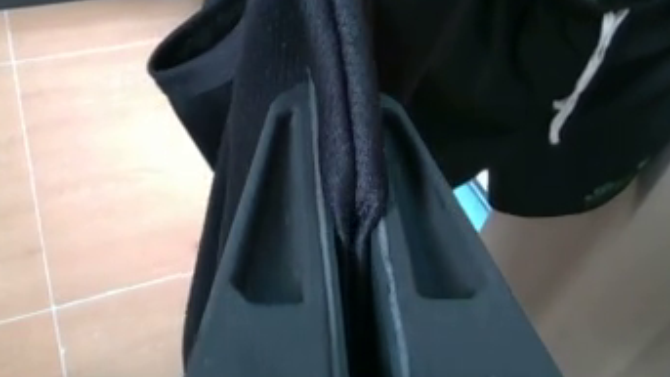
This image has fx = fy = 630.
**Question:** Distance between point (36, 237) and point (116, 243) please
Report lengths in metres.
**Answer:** roughly 0.18 m

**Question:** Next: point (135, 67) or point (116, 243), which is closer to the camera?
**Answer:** point (116, 243)

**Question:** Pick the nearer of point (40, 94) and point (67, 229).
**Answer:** point (67, 229)

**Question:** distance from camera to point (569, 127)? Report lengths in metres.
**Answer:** roughly 0.74 m

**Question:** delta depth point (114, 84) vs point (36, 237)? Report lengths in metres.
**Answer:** roughly 0.33 m

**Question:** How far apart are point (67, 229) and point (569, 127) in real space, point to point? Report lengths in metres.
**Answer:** roughly 1.11 m

